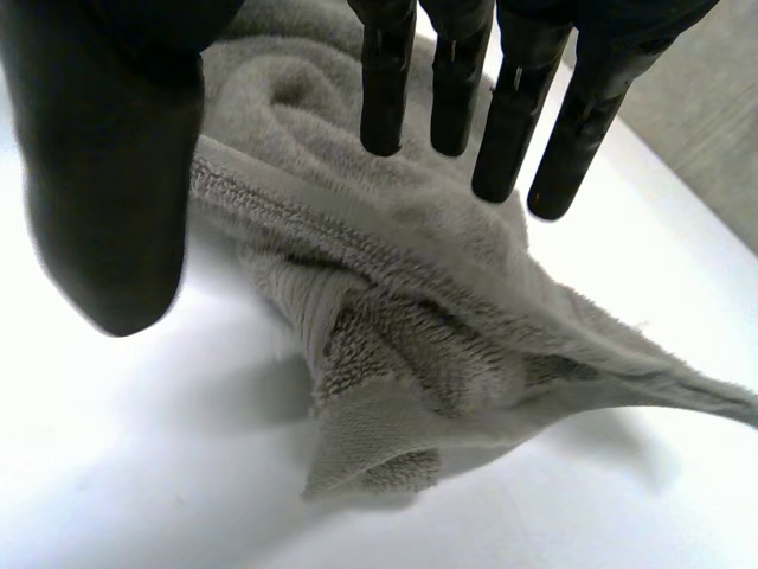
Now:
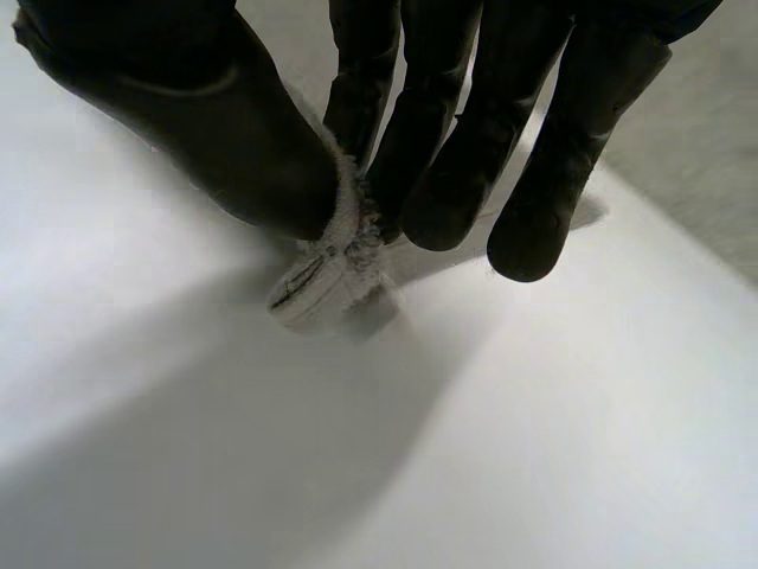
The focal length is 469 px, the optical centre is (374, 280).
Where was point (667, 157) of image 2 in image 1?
out of view
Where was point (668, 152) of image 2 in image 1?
out of view
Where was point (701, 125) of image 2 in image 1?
out of view
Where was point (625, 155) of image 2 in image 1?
out of view
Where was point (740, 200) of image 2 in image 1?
out of view
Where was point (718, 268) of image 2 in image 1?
out of view
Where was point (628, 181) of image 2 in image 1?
out of view
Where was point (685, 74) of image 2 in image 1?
out of view
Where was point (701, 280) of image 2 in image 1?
out of view
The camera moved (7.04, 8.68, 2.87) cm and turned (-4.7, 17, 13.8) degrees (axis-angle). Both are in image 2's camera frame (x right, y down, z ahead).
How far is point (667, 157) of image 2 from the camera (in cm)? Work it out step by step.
Same point in image 1: out of view, so can't triangulate
Depth ≈ 55.2 cm
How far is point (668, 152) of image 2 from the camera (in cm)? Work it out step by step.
Same point in image 1: out of view, so can't triangulate
Depth ≈ 55.0 cm
